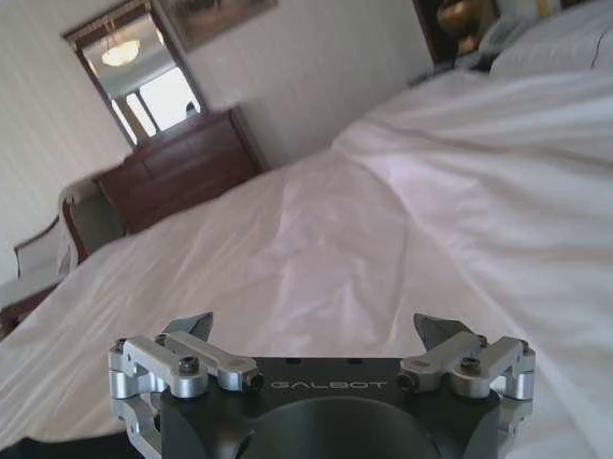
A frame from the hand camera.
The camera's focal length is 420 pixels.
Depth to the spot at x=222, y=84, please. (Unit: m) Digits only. 3.262
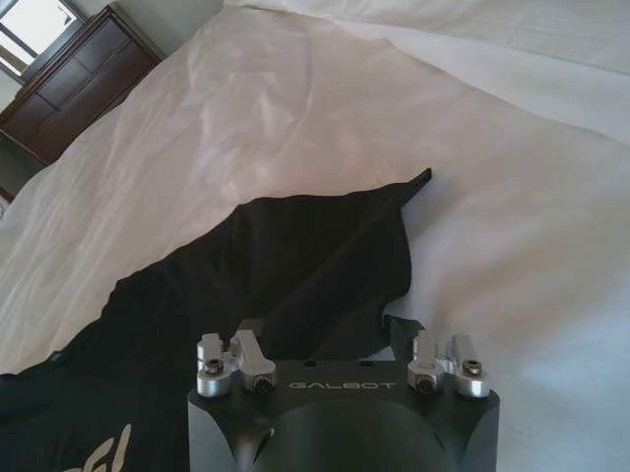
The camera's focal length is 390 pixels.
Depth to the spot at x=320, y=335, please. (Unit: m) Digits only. 0.238
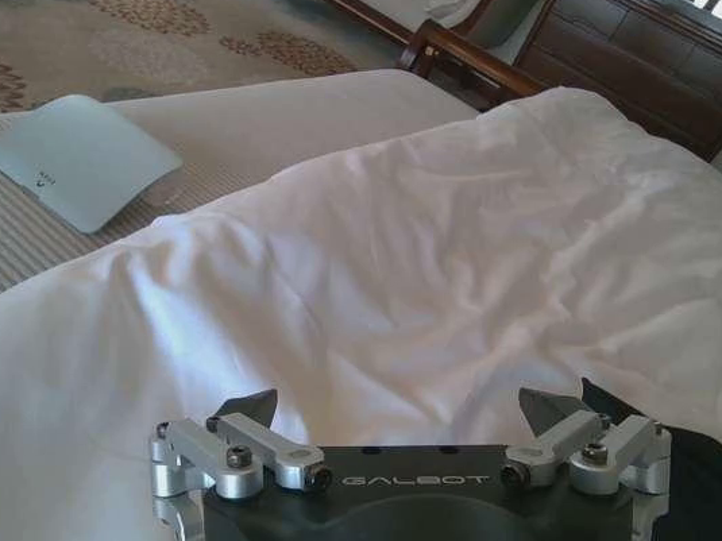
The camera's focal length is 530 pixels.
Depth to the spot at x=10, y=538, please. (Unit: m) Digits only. 0.225
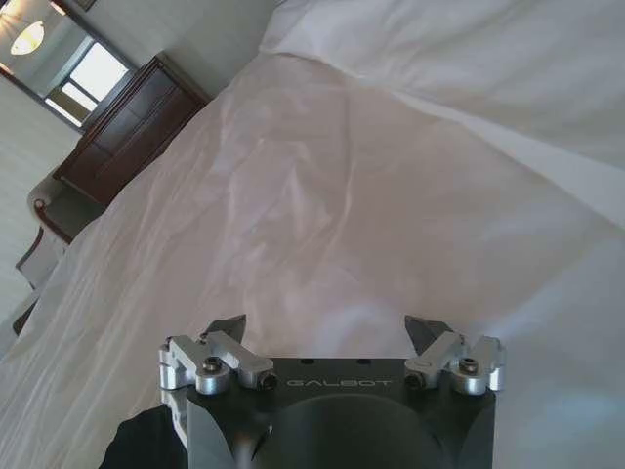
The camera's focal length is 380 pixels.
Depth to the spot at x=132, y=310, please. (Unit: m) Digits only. 0.547
